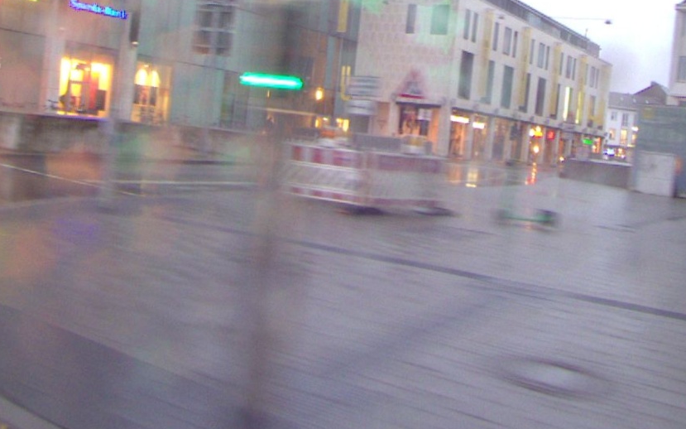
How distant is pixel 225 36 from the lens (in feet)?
78.0

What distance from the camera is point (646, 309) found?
26.3 ft

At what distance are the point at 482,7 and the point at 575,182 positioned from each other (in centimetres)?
3324

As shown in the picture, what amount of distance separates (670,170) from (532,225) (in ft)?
82.3

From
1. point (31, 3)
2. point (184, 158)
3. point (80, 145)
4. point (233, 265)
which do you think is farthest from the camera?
point (31, 3)

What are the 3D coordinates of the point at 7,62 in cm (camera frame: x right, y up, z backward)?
(-1839, 805, -4487)

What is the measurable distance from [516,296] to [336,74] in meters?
9.25

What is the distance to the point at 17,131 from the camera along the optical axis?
18.1 metres

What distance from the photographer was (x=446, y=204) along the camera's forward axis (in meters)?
15.8

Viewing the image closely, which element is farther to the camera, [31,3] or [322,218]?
[31,3]

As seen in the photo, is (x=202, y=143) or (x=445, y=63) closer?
(x=202, y=143)

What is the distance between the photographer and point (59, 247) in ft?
27.2

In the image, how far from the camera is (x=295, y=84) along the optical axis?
1646 cm

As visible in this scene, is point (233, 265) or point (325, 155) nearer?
point (233, 265)

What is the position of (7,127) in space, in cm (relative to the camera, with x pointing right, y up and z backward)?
(-744, 188, -1827)

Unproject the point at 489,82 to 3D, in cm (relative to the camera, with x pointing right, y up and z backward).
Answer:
(1399, 1218, -7683)

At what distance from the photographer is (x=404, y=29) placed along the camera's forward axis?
2809 inches

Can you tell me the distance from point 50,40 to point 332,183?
33778 mm

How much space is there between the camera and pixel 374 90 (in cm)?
1636

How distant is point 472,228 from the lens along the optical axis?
13.4 m

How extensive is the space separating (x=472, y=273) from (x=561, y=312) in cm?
152

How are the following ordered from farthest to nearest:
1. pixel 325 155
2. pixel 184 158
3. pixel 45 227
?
1. pixel 184 158
2. pixel 325 155
3. pixel 45 227

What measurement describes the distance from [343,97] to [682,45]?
50.5m
